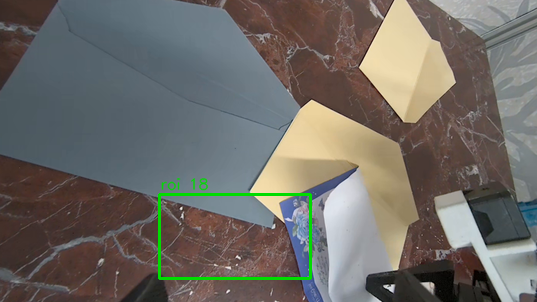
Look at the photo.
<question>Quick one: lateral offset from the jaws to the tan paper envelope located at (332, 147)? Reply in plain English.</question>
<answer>Best guess: 6.3 centimetres right.</answer>
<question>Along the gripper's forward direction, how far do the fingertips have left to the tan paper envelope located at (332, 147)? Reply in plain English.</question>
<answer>Close to 21.2 centimetres.</answer>
